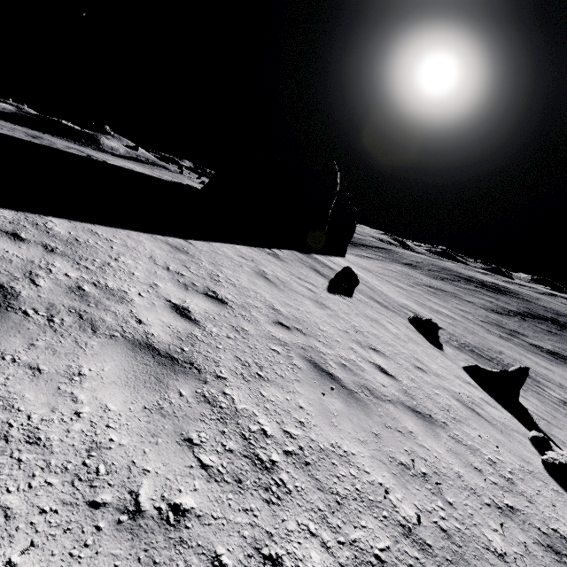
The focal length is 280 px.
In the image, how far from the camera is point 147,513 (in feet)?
5.48

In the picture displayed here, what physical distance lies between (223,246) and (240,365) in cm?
617

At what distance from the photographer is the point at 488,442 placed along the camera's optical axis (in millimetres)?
5098

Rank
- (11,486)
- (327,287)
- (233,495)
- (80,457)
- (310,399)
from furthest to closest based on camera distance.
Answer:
(327,287) → (310,399) → (233,495) → (80,457) → (11,486)

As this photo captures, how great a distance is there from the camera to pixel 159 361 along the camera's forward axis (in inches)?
114

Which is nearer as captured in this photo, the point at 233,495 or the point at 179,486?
the point at 179,486

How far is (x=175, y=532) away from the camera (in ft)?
5.43

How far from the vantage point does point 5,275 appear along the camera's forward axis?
2934mm

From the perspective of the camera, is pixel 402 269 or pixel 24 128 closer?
pixel 402 269

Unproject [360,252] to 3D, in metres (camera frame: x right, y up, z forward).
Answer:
(18.99, 7.79, 70.25)

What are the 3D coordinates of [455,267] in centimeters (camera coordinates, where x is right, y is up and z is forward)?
(4391, 395, 7225)

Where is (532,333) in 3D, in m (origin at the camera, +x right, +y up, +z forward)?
(29.01, -5.84, 33.09)

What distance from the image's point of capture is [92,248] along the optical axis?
176 inches

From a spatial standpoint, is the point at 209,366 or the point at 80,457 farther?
the point at 209,366

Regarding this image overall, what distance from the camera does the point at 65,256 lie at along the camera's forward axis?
3.85 metres

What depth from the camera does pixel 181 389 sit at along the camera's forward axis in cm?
270

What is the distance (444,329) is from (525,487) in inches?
663

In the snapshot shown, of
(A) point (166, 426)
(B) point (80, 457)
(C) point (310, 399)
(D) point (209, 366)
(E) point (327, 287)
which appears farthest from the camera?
(E) point (327, 287)

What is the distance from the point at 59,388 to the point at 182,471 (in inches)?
43.2

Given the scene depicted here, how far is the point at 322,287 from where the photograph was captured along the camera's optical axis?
1087cm

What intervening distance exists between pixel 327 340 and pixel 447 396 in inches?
122

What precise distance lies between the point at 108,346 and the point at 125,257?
2495 millimetres

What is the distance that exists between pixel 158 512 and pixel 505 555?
339 cm
